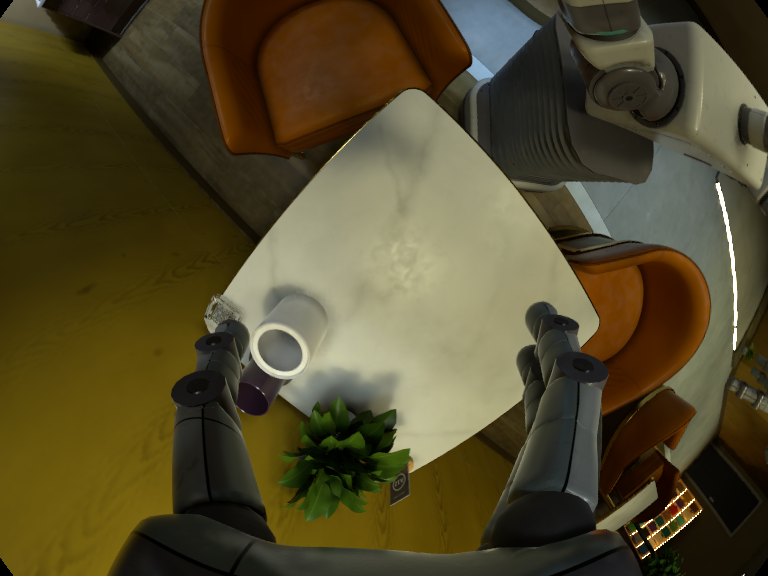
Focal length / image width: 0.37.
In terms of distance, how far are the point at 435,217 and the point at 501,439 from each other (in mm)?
1840

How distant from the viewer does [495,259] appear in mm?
588

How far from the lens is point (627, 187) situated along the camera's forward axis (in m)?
1.18

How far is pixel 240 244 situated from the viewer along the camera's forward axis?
3.748 ft

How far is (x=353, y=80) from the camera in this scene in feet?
2.27

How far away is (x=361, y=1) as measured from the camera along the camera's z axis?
598 mm

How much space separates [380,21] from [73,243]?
110.3 centimetres

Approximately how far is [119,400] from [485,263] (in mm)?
815

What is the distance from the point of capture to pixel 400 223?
572mm

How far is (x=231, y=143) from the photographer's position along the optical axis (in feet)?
1.90

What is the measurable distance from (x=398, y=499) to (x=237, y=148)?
1.05 metres

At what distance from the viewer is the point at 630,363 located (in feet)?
2.89

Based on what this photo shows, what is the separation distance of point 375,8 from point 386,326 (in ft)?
3.32

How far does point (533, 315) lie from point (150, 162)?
1519 mm

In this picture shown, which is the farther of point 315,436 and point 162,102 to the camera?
point 162,102

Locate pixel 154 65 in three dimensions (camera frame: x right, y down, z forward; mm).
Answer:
(-1500, -1455, 986)

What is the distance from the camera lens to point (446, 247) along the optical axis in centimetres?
58.4

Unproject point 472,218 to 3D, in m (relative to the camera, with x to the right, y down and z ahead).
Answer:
(0.186, -0.146, 0.564)

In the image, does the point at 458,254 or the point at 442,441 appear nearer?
the point at 458,254

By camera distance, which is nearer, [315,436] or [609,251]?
[315,436]

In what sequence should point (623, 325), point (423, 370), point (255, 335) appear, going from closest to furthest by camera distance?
point (255, 335), point (423, 370), point (623, 325)

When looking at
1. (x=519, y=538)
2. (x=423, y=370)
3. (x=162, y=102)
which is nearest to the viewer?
(x=519, y=538)

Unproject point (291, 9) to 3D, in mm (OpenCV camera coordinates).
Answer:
(-324, -975, 607)
